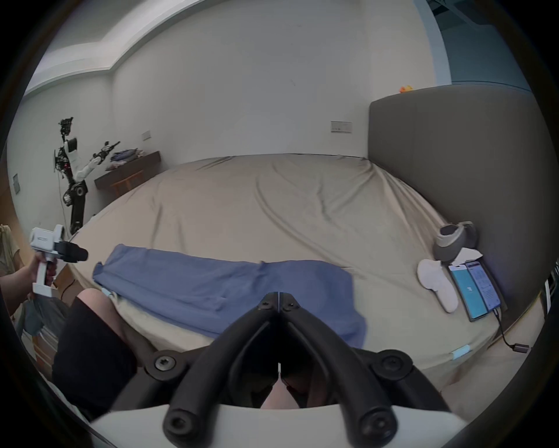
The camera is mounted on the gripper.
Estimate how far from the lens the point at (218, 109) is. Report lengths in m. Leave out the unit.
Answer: 1.224
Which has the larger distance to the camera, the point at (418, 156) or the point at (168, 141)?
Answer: point at (168, 141)
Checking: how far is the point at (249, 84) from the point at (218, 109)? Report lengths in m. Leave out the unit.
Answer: 0.371
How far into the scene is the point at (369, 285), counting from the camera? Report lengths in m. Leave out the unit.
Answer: 0.267
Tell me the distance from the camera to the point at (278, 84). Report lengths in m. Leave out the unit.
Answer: 1.052
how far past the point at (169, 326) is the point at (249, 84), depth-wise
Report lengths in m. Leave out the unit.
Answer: 0.856
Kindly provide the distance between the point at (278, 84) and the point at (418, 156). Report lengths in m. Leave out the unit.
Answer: 1.190
